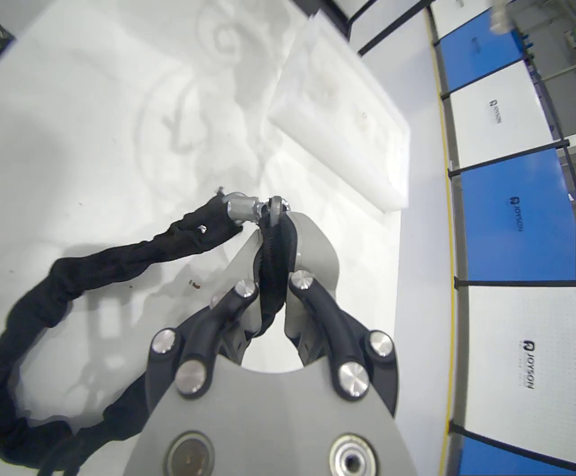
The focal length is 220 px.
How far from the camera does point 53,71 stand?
0.158m

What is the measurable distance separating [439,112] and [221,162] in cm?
401.5

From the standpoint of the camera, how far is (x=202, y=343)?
67mm

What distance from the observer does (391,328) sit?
395 mm

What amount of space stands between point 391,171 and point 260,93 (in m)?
0.271

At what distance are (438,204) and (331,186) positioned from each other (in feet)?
8.950

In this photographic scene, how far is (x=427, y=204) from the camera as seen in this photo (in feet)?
7.181

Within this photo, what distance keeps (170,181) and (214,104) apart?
10.5cm

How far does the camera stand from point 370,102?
379 millimetres

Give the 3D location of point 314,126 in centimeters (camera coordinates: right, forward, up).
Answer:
(4.6, 28.1, 13.7)

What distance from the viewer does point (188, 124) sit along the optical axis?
219mm

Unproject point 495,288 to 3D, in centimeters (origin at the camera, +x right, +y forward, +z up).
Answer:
(217.8, 200.5, -57.3)

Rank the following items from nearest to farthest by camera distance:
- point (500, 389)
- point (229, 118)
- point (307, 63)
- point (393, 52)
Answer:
point (229, 118), point (307, 63), point (500, 389), point (393, 52)

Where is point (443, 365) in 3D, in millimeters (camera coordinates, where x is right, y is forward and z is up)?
(1567, 1925, -1274)

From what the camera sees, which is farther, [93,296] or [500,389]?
[500,389]

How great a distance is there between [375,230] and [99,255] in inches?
15.66

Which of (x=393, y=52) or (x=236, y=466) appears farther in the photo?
(x=393, y=52)

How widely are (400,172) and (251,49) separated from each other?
32.6 centimetres

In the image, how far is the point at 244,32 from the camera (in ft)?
0.899

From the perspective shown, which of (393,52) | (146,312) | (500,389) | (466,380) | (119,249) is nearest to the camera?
(119,249)

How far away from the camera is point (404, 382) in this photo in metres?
1.517

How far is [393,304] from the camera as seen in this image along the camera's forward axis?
40.7 centimetres

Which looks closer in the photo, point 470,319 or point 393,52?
point 470,319
